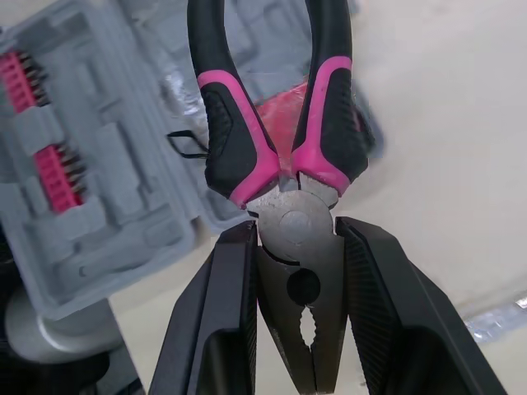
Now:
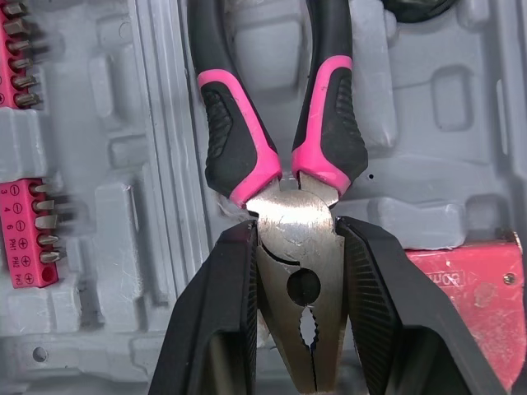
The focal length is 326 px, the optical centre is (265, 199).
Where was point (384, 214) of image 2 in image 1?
[261, 86]
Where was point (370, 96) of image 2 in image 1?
[232, 31]
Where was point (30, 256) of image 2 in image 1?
[64, 191]
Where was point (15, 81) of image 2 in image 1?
[33, 93]
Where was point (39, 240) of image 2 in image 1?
[68, 179]
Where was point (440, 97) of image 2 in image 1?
[269, 21]
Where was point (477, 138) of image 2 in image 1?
[295, 33]
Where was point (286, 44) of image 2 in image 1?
[183, 24]
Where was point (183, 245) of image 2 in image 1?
[156, 143]
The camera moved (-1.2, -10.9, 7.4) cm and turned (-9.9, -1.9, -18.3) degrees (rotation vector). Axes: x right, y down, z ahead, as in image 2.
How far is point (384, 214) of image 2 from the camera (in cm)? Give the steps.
In image 1: (261, 86)
Lens distortion: small
Without the rotation = (261, 86) rotated by (9.9, 1.9, 18.3) degrees = (320, 26)
Shift in y = 26 - 214 = -188 px
Pixels from centre = 26 - 199 = -173 px
Depth = (focal length * move down - pixels from centre * move ahead) / shift = (326 * (-10.9) - (-173) * 7.4) / (-188) = (-3553.4 - (-1280.2)) / (-188) = -2273.2 / (-188) = 12.1 cm
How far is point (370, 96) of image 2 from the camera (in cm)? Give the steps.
In image 1: (232, 31)
Lens distortion: small
Without the rotation = (232, 31) rotated by (9.9, 1.9, 18.3) degrees = (310, -48)
Shift in y = -48 - 96 = -144 px
Pixels from centre = -48 - 199 = -247 px
Depth = (focal length * move down - pixels from centre * move ahead) / shift = (326 * (-10.9) - (-247) * 7.4) / (-144) = (-3553.4 - (-1827.8)) / (-144) = -1725.6 / (-144) = 12.0 cm
